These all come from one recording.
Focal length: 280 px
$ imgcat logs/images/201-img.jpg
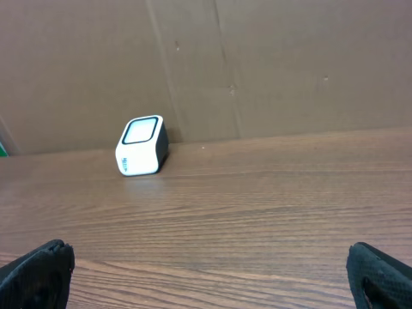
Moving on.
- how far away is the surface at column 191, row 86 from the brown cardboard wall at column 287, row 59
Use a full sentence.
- The estimated distance from the surface at column 191, row 86 to the brown cardboard wall at column 287, row 59 is 216 mm.
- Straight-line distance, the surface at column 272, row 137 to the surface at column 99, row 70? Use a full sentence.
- Going straight from the surface at column 272, row 137 to the surface at column 99, row 70 covers 452 mm.
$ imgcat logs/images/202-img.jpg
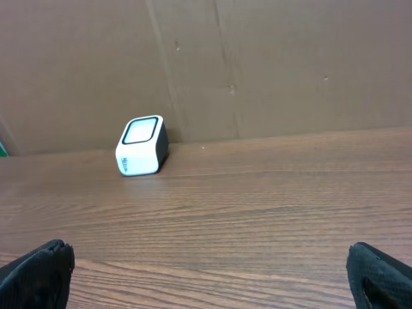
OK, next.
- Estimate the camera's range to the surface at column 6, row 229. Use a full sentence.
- The surface at column 6, row 229 appears at a camera distance of 506 mm.
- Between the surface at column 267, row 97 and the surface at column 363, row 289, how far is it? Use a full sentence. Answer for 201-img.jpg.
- Between the surface at column 363, row 289 and the surface at column 267, row 97, the distance is 538 mm.
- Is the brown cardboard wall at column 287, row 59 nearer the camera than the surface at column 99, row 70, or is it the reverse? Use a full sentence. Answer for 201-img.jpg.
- Of the brown cardboard wall at column 287, row 59 and the surface at column 99, row 70, the shallower in depth is the brown cardboard wall at column 287, row 59.
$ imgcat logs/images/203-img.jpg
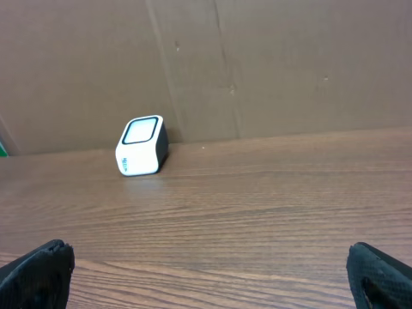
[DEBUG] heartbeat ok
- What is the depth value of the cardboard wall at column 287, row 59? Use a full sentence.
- From the viewpoint of this photo, the cardboard wall at column 287, row 59 is 542 mm away.
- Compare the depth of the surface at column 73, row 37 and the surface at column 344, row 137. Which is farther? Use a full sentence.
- Depth comparison of the surface at column 73, row 37 and the surface at column 344, row 137: the farther is the surface at column 73, row 37.
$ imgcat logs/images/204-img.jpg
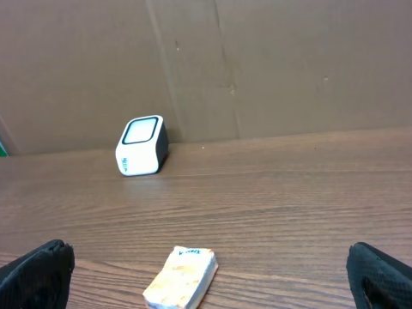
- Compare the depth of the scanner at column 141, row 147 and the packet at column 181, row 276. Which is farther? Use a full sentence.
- Depth comparison of the scanner at column 141, row 147 and the packet at column 181, row 276: the farther is the scanner.
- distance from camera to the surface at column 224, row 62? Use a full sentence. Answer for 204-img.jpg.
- The depth of the surface at column 224, row 62 is 584 mm.
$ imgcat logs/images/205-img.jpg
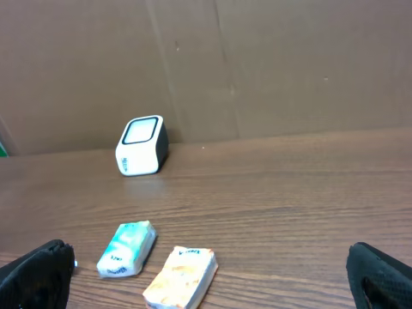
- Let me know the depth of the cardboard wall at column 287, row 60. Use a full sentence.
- The cardboard wall at column 287, row 60 is at a depth of 542 mm.
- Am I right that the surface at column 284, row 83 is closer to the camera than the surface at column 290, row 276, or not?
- no
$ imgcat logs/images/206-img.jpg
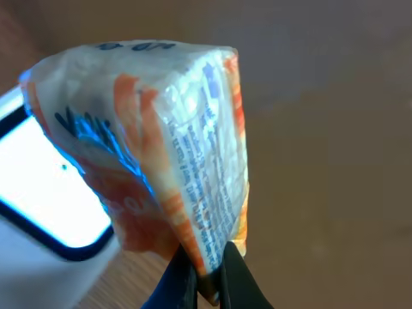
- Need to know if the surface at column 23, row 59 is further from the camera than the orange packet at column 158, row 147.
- yes
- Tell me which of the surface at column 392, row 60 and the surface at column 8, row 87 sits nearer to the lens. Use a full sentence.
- Out of the surface at column 392, row 60 and the surface at column 8, row 87, closest to the camera is the surface at column 392, row 60.
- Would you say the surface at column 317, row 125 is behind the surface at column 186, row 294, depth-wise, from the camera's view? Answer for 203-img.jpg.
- yes
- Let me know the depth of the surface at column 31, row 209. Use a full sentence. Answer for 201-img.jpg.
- The surface at column 31, row 209 sits 553 mm from the camera.
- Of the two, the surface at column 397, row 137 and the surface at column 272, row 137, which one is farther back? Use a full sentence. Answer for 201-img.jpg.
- Out of the surface at column 397, row 137 and the surface at column 272, row 137, the one further from the camera is the surface at column 272, row 137.
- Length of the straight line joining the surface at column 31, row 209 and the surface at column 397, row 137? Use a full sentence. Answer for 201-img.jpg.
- Measured point to point, the surface at column 31, row 209 and the surface at column 397, row 137 are 713 mm apart.
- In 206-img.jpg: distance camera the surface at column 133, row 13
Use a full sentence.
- The z-distance from the camera to the surface at column 133, row 13 is 205 mm.
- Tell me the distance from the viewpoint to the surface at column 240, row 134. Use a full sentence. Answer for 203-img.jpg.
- From the lens, the surface at column 240, row 134 is about 650 mm away.
